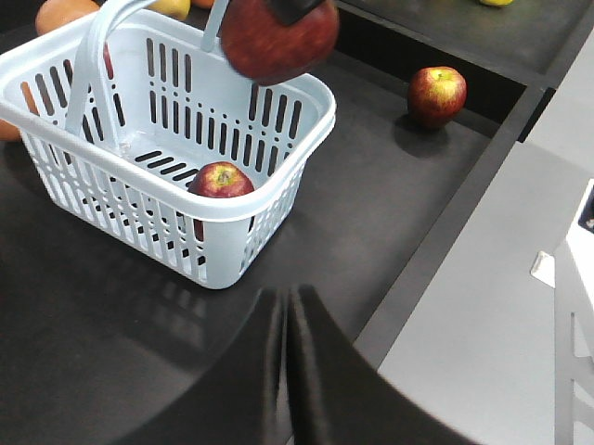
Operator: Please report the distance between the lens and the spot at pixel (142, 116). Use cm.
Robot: 55.2 cm.
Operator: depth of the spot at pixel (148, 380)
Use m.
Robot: 0.382 m.
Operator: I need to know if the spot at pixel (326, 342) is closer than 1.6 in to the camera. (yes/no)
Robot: No.
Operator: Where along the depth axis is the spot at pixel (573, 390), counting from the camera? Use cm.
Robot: 45.3 cm.
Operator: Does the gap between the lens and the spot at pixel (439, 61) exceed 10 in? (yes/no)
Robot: Yes.
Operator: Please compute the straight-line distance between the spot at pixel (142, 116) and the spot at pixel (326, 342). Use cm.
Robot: 51.7 cm.
